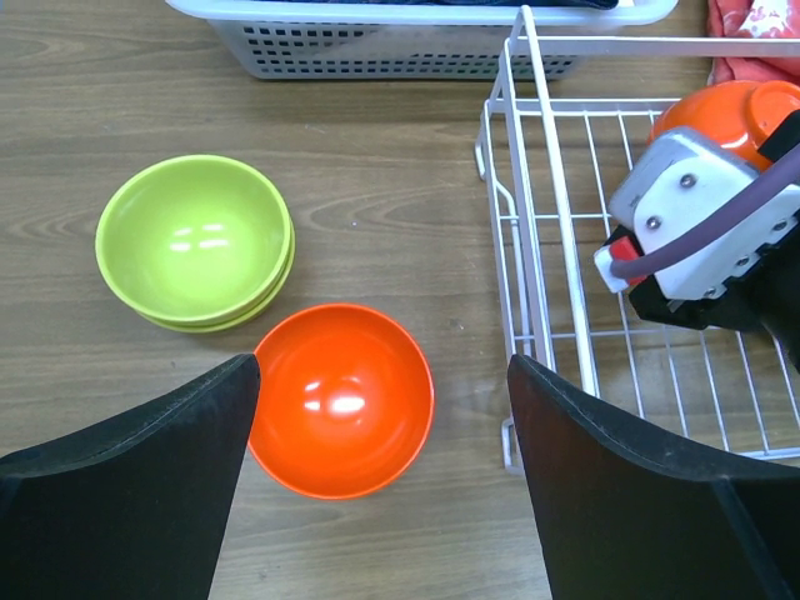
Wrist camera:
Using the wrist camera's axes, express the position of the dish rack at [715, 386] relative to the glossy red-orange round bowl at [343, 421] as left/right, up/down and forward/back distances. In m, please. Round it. right by 0.27, then up by 0.01, then forward by 0.05
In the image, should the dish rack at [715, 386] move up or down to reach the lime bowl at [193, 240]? up
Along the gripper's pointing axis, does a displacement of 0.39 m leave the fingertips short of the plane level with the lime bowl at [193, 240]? no
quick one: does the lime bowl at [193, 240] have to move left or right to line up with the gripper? right
